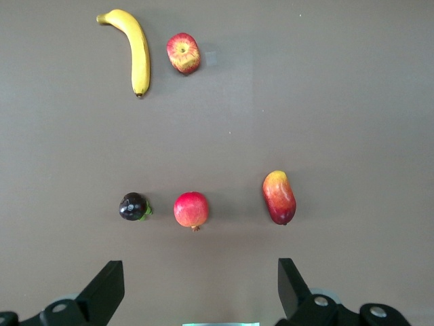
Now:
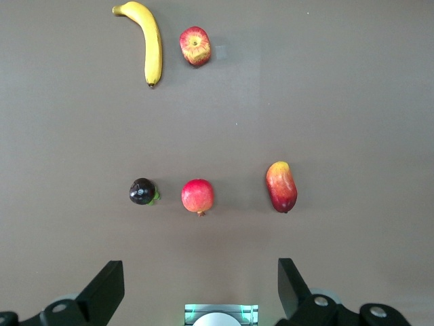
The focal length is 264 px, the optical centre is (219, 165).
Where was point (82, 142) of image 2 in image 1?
[69, 156]
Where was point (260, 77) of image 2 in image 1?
[253, 83]
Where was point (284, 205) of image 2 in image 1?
[282, 216]
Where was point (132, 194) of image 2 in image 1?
[122, 210]
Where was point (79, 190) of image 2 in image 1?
[68, 207]
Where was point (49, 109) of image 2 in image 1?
[34, 123]
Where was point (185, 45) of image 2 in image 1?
[172, 53]
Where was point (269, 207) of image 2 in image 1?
[267, 219]
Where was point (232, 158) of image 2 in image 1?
[226, 169]
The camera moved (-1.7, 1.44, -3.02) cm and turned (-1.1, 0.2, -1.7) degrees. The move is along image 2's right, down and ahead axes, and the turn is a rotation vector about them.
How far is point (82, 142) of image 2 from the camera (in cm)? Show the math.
Same point in image 1: (69, 156)
Lens distortion: small
Corrected for the turn = (69, 156) rotated by (1.1, -0.2, 1.7) degrees = (68, 146)
Shift in x = 68 - 82 = -14 px
Pixels from centre = 68 - 219 = -151 px
Depth = (focal length · move right - pixels from centre · move ahead) / shift = (264 · (-1.7) - (-151) · (-3.02)) / (-14) = (-448.8 - 456.02) / (-14) = -904.82 / (-14) = 64.6 cm
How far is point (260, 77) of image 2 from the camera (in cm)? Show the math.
Same point in image 1: (253, 83)
Lens distortion: small
Corrected for the turn = (253, 83) rotated by (1.1, -0.2, 1.7) degrees = (255, 78)
Shift in x = 255 - 260 = -5 px, too small to triangulate
Estimated depth ≈ 61.1 cm
